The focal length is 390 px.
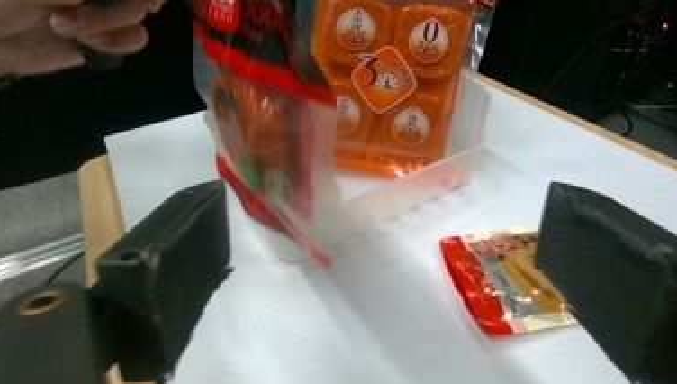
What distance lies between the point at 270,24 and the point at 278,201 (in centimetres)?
7.5

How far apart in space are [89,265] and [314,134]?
316 millimetres

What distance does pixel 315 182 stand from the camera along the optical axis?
0.167 m

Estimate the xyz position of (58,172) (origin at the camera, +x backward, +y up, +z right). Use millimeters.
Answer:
(-1346, 68, -961)

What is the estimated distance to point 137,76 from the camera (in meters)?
1.180

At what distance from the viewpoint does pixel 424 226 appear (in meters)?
0.351

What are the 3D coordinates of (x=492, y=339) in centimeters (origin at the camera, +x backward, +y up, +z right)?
(-26.4, -10.0, 10.4)

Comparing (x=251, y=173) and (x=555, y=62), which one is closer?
(x=251, y=173)

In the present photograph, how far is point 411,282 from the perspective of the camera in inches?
12.03

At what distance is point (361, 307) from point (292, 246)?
0.070 meters

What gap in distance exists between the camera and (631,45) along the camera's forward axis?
1.529 metres

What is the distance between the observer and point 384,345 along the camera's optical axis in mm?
266

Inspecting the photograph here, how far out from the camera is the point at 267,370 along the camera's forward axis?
0.258 meters

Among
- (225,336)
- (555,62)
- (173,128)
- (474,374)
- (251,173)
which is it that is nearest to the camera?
(251,173)

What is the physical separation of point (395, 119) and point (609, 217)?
31.7 cm

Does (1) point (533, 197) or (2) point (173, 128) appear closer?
(1) point (533, 197)

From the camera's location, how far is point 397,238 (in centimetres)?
34.1

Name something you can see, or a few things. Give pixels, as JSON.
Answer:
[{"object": "clear tray", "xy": [431, 181]}]
